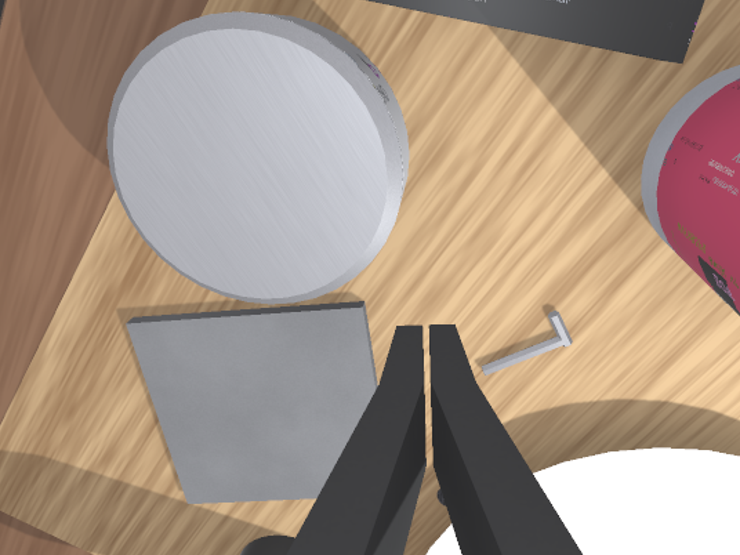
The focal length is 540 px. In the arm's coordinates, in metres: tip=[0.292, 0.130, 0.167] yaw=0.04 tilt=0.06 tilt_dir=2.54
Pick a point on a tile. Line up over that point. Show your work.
Tile: at (257, 395)
Going straight down, the gripper lands at: (437, 196)
Offset right in the image ≈ -0.073 m
Offset up in the image ≈ -0.080 m
Image right, in the arm's axes = (cos(yaw), sin(yaw)) = (cos(0.04), sin(0.04)) = (0.999, 0.040)
Image up, in the arm's axes = (-sin(yaw), cos(yaw)) = (-0.040, 0.999)
Move = offset right × image right + offset up × image up = -0.073 × (0.999, 0.040) + (-0.080) × (-0.040, 0.999) = (-0.070, -0.083) m
Target = tip + move = (0.292, 0.130) + (-0.070, -0.083) = (0.222, 0.047) m
Distance to move = √((-0.070)² + (-0.083)²) = 0.109 m
Lined up before the move (within 0.02 m)? 0.109 ≥ 0.02, so no
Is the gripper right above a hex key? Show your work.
Hex key: at (534, 349)
Going straight down, the gripper lands at: (437, 196)
Offset right in the image ≈ 0.037 m
Offset up in the image ≈ -0.061 m
Image right, in the arm's axes = (cos(yaw), sin(yaw)) = (cos(0.04), sin(0.04)) = (0.999, 0.040)
Image up, in the arm's axes = (-sin(yaw), cos(yaw)) = (-0.040, 0.999)
Move = offset right × image right + offset up × image up = 0.037 × (0.999, 0.040) + (-0.061) × (-0.040, 0.999) = (0.039, -0.059) m
Target = tip + move = (0.292, 0.130) + (0.039, -0.059) = (0.331, 0.071) m
Distance to move = √(0.039² + (-0.059)²) = 0.071 m
Lined up (within 0.02 m)? 0.071 ≥ 0.02, so no
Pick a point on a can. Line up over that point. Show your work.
Can: at (258, 155)
Going straight down, the gripper lands at: (437, 196)
Offset right in the image ≈ -0.048 m
Offset up in the image ≈ 0.023 m
Image right, in the arm's axes = (cos(yaw), sin(yaw)) = (cos(0.04), sin(0.04)) = (0.999, 0.040)
Image up, in the arm's axes = (-sin(yaw), cos(yaw)) = (-0.040, 0.999)
Move = offset right × image right + offset up × image up = -0.048 × (0.999, 0.040) + 0.023 × (-0.040, 0.999) = (-0.049, 0.021) m
Target = tip + move = (0.292, 0.130) + (-0.049, 0.021) = (0.243, 0.151) m
Distance to move = √((-0.049)² + 0.021²) = 0.053 m
Lined up before the move (within 0.02 m)? 0.053 ≥ 0.02, so no
